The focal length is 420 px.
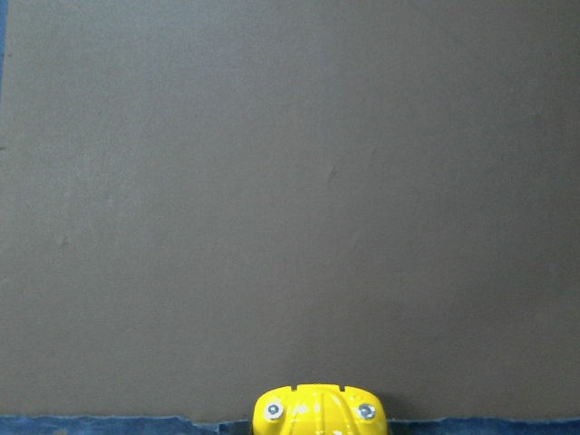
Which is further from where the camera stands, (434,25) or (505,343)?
(434,25)

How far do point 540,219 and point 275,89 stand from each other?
12.7cm

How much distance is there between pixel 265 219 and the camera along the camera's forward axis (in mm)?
185

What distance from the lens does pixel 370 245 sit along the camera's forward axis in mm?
179

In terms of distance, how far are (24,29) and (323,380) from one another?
0.722 feet

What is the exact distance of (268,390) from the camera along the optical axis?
17.4cm

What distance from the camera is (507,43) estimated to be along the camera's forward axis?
0.611ft

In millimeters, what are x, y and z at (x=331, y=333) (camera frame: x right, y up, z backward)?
(17, -47, -175)

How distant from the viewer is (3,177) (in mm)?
198

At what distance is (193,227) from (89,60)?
0.098m

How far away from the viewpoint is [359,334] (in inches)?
6.86

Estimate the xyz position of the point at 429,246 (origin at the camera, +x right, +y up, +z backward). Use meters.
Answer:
(0.058, -0.011, -0.177)

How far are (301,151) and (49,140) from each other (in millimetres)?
120

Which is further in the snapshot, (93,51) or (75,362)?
(93,51)

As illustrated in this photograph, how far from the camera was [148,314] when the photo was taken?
183 millimetres

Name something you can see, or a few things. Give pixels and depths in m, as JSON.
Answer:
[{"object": "toy car", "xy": [318, 413], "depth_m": 0.141}]

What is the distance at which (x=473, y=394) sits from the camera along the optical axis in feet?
0.548

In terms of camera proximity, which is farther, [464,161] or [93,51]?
[93,51]
